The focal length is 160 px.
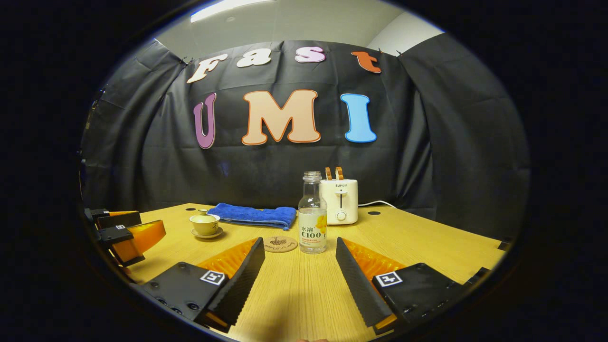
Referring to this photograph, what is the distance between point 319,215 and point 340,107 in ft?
2.181

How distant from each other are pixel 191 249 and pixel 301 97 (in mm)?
841

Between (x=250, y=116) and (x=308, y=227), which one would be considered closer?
(x=308, y=227)

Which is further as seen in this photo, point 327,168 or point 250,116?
point 250,116

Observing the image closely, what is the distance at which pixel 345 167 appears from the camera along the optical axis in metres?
0.727

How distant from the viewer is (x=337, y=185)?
0.495 m

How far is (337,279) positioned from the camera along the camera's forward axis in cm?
20.5

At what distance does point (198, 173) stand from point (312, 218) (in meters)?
0.736

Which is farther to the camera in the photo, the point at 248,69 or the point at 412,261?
the point at 248,69

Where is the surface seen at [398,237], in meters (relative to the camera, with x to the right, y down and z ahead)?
(0.269, 0.203, 0.344)

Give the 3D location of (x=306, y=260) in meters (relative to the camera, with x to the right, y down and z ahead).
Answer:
(0.003, 0.211, 0.285)

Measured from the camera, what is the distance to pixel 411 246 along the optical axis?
0.886 feet

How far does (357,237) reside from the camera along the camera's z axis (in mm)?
392

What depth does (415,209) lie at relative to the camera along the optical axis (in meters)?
0.699

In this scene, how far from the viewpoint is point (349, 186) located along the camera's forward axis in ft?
1.603

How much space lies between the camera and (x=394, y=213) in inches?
23.21

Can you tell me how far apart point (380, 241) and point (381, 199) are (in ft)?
1.442
